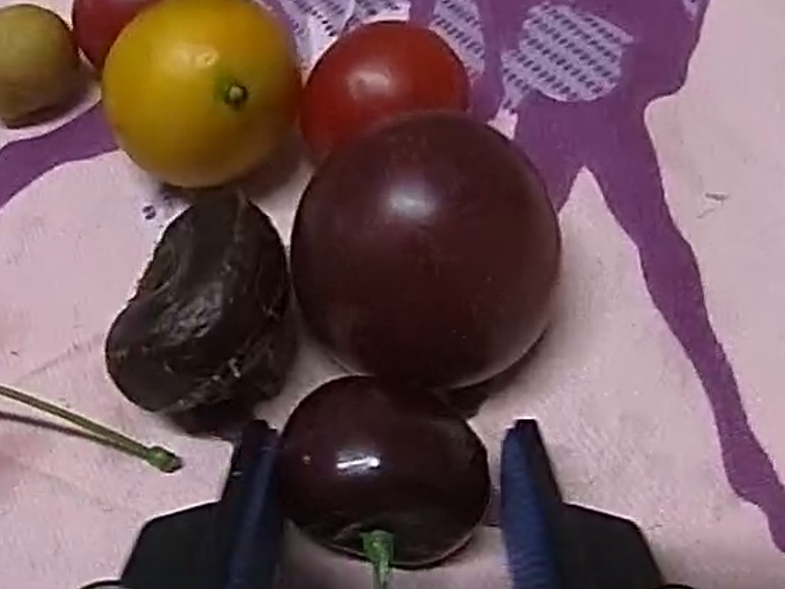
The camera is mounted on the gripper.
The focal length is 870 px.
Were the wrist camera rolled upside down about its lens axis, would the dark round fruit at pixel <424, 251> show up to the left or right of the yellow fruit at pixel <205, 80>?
Left
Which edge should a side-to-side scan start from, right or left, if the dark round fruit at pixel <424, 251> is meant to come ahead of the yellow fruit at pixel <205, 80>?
Right
